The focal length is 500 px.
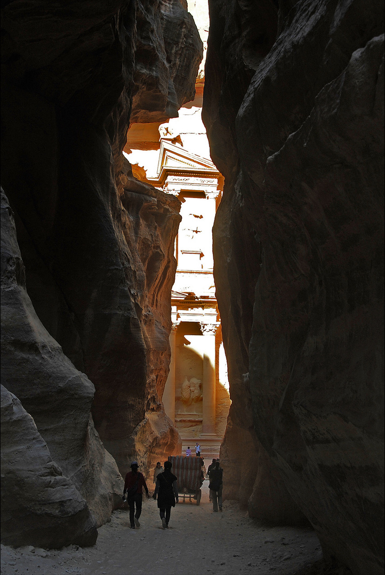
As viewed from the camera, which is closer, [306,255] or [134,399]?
[306,255]

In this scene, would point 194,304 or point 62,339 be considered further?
point 194,304

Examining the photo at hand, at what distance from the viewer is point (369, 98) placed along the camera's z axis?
4.22 m

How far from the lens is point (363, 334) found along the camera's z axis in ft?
16.5

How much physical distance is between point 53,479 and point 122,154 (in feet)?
36.5

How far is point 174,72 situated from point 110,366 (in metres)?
10.8

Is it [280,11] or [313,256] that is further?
[280,11]

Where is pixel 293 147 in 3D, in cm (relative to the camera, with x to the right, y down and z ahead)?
(113, -157, 556)

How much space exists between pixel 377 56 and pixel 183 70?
48.5 feet

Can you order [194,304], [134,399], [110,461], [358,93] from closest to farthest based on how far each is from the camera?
[358,93] → [110,461] → [134,399] → [194,304]

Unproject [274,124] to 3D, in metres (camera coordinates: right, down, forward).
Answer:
(1.06, -2.12, 6.42)

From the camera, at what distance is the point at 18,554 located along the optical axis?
19.7ft

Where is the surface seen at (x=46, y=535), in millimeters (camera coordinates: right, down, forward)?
(-1946, 3306, 6586)

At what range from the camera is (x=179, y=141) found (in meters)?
33.1

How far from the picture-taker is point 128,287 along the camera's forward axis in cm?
1288

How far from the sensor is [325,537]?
6789 mm

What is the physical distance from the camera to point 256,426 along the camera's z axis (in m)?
8.61

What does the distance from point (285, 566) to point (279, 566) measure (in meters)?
0.09

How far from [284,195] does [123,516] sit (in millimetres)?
8002

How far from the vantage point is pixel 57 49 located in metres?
10.2

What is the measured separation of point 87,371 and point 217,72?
8.06m

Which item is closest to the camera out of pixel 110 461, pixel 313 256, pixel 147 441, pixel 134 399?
pixel 313 256

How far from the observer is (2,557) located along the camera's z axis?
5.68 meters
